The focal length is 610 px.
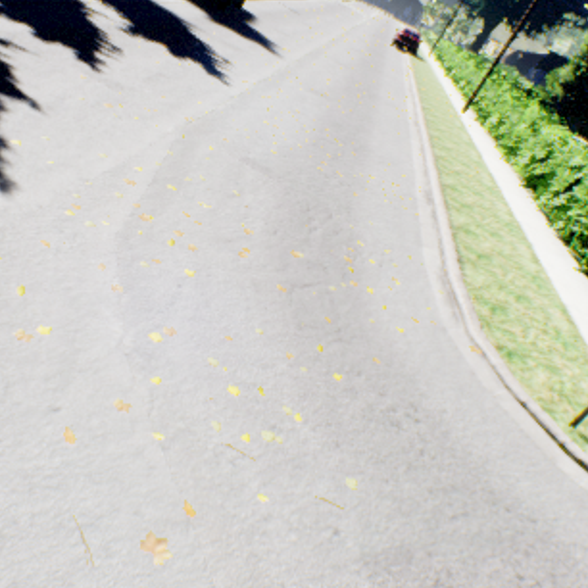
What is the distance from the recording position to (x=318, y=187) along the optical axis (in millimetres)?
9561

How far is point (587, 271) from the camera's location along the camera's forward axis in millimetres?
12797

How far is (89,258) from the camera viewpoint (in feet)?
16.4

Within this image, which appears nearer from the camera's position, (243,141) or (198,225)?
(198,225)

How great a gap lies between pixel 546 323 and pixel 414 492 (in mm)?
5188

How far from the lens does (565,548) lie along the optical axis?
534 cm

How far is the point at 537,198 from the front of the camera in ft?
55.0

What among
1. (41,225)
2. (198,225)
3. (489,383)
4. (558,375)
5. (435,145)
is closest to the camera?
(41,225)

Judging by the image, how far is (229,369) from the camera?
15.9 feet

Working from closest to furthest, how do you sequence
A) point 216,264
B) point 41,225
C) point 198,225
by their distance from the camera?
point 41,225 < point 216,264 < point 198,225

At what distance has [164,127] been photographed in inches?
328

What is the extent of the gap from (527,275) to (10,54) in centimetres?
879

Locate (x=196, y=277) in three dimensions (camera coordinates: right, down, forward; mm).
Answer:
(-920, -178, 5638)

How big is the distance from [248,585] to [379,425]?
2066mm

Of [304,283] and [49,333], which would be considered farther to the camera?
[304,283]

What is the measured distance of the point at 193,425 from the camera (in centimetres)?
419

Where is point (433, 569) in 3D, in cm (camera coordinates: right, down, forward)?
(84, 170, 438)

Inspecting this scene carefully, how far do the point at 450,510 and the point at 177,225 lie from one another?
3464 mm

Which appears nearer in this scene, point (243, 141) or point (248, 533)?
point (248, 533)

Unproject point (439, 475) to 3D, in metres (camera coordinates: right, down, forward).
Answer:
(1.07, 1.34, 5.21)

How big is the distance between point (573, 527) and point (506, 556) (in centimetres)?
106

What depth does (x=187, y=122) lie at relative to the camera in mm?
9008

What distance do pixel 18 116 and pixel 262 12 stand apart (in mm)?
22015
